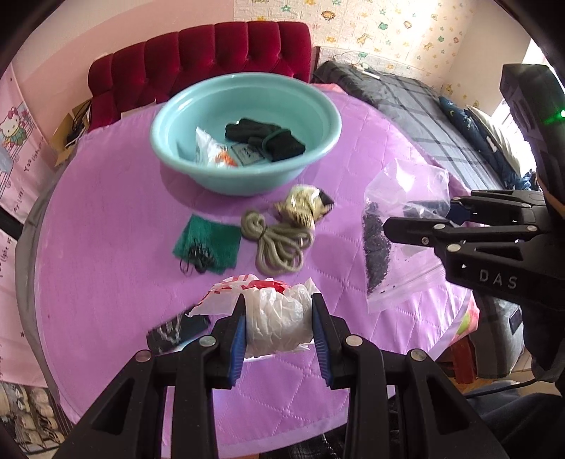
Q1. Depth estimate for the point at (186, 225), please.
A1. The depth is 28.0 centimetres.

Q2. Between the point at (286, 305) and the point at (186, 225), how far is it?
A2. It's about 22.8 centimetres.

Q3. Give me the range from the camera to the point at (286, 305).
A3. The point at (286, 305) sits about 10.1 centimetres away.

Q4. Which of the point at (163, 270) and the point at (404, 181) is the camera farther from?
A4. The point at (163, 270), I'd say.

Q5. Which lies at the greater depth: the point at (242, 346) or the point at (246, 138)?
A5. The more distant is the point at (246, 138).

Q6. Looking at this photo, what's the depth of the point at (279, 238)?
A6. 25.7 centimetres from the camera.

